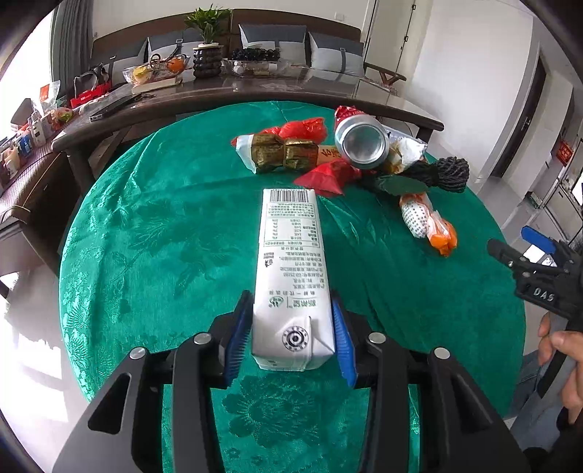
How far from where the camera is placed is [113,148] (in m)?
0.587

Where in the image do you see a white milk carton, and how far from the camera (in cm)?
(291, 262), 12.1 cm

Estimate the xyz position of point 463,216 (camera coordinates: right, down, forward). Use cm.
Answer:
(27.3, -4.4, 27.6)

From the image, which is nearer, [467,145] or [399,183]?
[399,183]

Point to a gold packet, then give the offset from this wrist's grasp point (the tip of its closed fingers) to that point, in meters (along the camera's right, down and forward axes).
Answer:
(279, 152), offset (-0.013, -0.136, 0.102)

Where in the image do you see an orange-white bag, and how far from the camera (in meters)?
(426,222), 0.204 meters

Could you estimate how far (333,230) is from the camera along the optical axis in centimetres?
20.8

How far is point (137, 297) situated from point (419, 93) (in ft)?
10.599

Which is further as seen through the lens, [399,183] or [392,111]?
[392,111]

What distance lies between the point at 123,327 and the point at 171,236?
0.091 meters

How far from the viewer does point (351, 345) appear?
0.246ft

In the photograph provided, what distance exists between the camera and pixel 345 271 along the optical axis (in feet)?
0.587

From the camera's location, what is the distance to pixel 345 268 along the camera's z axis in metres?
0.181

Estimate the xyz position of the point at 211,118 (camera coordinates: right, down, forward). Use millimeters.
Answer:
(-157, -248, 369)

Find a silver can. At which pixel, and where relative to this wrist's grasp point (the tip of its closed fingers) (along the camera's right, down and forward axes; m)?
(362, 140), offset (0.078, -0.148, 0.086)

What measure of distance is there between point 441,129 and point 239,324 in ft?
3.265

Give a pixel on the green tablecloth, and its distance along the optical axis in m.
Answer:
[164,236], 0.179 m

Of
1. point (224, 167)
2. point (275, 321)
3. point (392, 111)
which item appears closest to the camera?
point (275, 321)

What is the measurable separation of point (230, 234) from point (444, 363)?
0.179 m

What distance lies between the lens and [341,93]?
544 mm

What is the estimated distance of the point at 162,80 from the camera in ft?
1.507

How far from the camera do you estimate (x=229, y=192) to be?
226 mm
